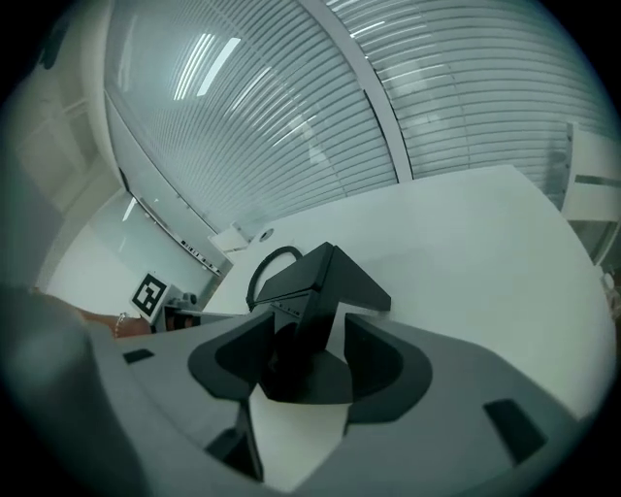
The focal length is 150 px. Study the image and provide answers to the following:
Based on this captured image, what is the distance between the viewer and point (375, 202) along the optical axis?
30.3 centimetres

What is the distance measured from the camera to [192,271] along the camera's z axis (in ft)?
7.403

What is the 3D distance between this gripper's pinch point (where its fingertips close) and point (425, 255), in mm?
177

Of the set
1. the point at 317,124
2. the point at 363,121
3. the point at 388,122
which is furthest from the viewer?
the point at 317,124

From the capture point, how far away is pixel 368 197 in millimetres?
329

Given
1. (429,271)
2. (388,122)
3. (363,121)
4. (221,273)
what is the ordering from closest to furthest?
1. (429,271)
2. (388,122)
3. (363,121)
4. (221,273)

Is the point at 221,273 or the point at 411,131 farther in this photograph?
the point at 221,273

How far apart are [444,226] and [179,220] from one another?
171.5 cm

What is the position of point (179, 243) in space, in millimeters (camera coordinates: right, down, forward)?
(-2386, -47, 2122)

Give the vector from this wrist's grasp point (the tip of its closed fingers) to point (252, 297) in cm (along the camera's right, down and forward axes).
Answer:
(-11.8, 5.8, 18.5)

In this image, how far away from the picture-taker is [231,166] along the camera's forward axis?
1.565 ft

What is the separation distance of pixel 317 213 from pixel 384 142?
0.819 feet

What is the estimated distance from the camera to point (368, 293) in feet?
0.387

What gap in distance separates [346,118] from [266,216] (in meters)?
0.493

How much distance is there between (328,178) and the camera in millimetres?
403

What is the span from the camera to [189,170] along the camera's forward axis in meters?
0.559

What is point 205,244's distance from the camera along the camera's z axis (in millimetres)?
1250

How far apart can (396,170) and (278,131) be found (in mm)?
319

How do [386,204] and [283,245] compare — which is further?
[283,245]

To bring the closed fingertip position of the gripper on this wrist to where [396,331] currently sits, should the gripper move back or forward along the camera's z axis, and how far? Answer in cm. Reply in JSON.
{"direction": "back", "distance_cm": 4.8}

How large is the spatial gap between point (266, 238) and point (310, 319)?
0.437 meters

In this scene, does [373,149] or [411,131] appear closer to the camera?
[411,131]

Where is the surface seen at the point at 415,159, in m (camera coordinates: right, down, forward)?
(0.244, -0.201, 0.270)

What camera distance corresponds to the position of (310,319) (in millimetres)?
85

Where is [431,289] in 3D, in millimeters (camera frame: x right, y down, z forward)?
(140, 51, 139)

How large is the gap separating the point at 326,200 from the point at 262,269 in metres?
0.290

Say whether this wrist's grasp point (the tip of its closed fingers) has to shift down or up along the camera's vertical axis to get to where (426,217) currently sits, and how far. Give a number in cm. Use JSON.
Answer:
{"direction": "up", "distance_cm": 9.9}
